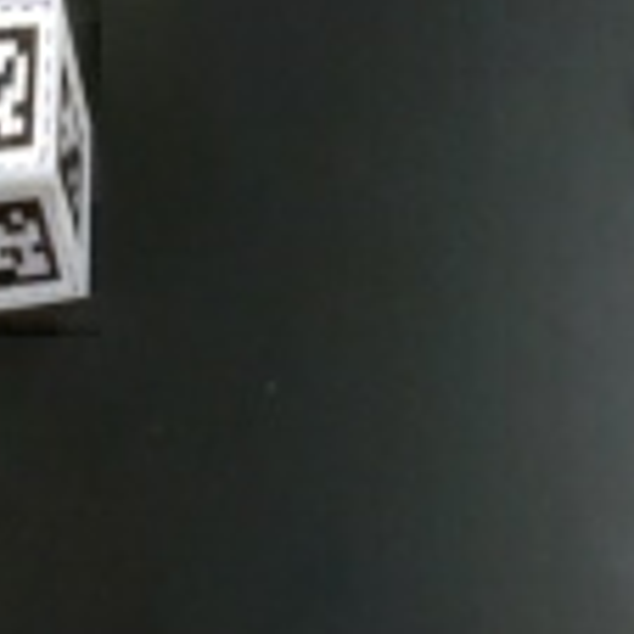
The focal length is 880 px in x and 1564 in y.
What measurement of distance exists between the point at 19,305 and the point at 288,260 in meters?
0.067

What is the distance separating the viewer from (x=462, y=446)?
208mm

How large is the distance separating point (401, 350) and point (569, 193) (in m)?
0.051

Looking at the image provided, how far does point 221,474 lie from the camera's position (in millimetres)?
207

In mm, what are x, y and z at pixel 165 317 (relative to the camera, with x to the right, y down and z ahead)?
(-37, 0, 220)

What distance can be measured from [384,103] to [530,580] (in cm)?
8.2

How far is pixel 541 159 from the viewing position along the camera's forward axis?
0.757 feet

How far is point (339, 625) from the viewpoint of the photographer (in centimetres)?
19.6

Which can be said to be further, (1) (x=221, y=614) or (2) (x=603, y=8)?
(2) (x=603, y=8)

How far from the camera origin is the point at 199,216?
228 millimetres

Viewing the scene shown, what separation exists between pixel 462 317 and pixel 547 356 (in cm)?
2.1

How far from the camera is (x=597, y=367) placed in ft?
0.698

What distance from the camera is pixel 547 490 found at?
204 mm

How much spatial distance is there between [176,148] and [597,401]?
0.370 feet

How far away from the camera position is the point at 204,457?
209 millimetres

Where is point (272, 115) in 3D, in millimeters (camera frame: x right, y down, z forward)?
(-12, -30, 237)

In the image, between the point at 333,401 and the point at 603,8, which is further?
the point at 603,8

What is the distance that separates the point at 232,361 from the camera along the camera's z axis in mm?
216

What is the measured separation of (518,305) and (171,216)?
0.089 metres

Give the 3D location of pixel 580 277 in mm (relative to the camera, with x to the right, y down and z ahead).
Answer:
(66, -5, 220)

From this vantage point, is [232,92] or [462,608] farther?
[232,92]
